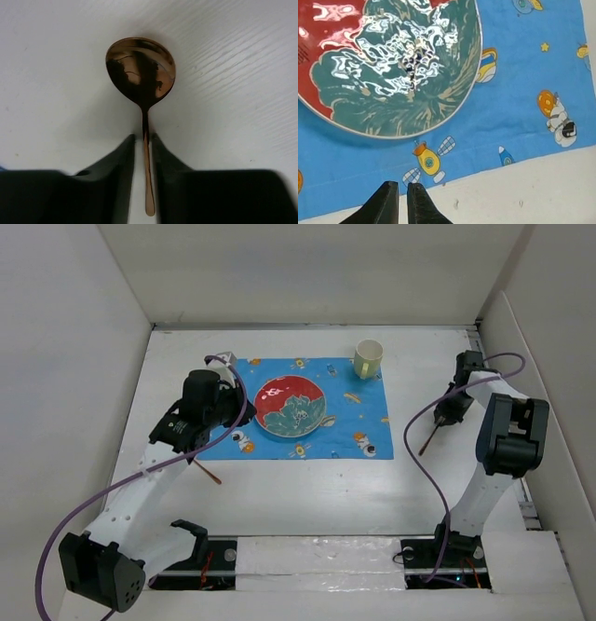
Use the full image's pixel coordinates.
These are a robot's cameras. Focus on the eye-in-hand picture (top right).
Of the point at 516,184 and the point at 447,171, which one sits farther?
the point at 516,184

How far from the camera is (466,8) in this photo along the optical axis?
1.268 ft

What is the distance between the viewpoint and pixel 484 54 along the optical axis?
41.0cm

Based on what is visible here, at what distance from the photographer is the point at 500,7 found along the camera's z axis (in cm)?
43.0

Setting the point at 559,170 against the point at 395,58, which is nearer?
the point at 395,58

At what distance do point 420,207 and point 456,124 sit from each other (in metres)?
0.277

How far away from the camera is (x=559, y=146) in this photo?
45.8 centimetres

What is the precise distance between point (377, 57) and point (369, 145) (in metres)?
0.086

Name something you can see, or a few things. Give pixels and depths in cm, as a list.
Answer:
- plate (369,30): 34.2 cm

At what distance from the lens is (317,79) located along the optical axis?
0.305m

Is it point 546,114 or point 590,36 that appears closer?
point 546,114

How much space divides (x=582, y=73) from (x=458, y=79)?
204 mm

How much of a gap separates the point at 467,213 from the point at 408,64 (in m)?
0.173

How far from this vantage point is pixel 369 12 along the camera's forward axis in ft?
1.131

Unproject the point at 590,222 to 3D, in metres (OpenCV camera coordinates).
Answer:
(0.194, 0.149, 0.473)

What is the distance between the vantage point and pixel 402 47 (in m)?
0.357

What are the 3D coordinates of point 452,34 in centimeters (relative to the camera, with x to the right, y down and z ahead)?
(0.5, -8.1, 38.2)

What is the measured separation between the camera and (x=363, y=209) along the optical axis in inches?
4.14
